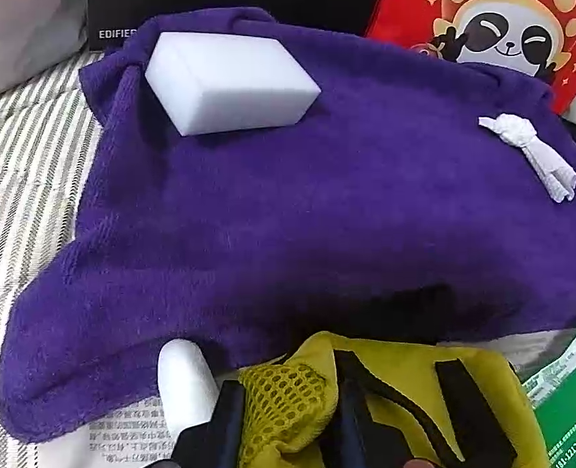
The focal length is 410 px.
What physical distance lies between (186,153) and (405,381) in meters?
0.153

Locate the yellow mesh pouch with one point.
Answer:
(403, 427)

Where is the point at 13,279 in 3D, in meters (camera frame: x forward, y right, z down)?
(0.149, -0.121, 0.016)

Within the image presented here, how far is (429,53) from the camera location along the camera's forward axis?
29.6cm

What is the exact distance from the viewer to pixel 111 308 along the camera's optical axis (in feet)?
0.374

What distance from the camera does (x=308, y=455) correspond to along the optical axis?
9.9cm

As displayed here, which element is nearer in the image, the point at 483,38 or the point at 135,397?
the point at 135,397

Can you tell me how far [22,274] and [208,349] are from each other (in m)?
0.094

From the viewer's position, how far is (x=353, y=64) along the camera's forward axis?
0.912ft

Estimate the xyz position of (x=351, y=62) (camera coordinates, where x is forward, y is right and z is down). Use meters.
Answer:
(0.277, 0.045, -0.126)

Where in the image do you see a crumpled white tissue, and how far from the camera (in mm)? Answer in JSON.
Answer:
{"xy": [530, 150], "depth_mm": 276}

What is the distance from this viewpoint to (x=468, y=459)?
9.8 centimetres

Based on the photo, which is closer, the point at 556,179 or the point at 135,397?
the point at 135,397

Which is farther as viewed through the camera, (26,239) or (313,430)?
(26,239)

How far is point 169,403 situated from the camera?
0.112m

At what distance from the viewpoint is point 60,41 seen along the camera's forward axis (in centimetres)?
24.1

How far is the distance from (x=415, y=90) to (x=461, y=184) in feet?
0.314

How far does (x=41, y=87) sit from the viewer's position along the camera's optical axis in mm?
234

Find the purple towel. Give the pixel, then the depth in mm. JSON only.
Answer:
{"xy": [330, 227], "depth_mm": 194}

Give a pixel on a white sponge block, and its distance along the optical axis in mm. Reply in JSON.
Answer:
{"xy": [230, 83], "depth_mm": 183}

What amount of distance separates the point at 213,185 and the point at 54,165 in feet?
0.297
